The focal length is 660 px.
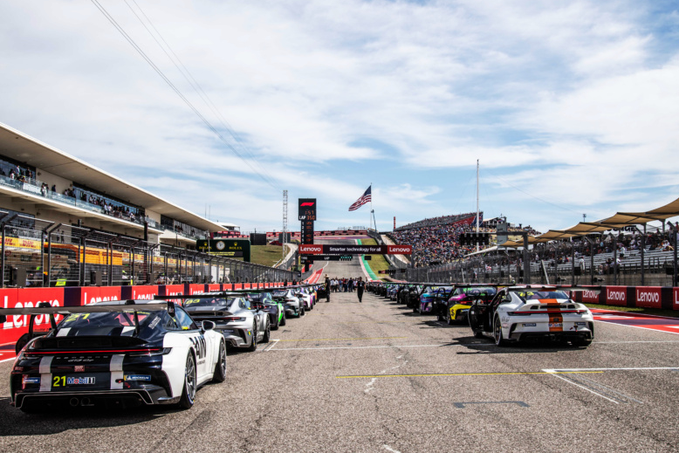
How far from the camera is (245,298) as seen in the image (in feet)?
51.8

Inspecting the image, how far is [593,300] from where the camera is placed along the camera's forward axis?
89.1ft

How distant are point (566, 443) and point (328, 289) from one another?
4126 cm

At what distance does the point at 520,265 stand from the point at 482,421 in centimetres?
3049

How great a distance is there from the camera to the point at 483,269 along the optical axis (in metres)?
40.9

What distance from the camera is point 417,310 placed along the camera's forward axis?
89.9ft

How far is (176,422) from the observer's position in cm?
625

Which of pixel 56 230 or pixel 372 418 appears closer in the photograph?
pixel 372 418

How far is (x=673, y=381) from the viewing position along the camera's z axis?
8049 mm

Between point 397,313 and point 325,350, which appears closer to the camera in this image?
point 325,350

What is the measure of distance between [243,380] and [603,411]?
4700 millimetres

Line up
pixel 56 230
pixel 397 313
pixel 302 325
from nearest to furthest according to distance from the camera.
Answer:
1. pixel 56 230
2. pixel 302 325
3. pixel 397 313

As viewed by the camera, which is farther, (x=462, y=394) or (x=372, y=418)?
(x=462, y=394)

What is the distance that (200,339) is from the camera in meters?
7.75

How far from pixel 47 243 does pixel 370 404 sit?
1151 centimetres

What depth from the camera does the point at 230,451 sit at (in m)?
5.14

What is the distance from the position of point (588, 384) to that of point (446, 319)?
13.3m

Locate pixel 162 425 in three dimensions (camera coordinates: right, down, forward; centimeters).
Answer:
(-167, 188, 616)

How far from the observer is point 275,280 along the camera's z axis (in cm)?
6414

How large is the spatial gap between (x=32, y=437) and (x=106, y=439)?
66 cm

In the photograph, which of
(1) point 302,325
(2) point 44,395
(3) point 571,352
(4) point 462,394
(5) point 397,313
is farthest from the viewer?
(5) point 397,313

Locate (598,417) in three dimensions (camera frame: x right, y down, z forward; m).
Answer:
(2.45, 1.81, 6.17)

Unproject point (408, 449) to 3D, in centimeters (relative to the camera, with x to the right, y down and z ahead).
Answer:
(54, 176, 516)
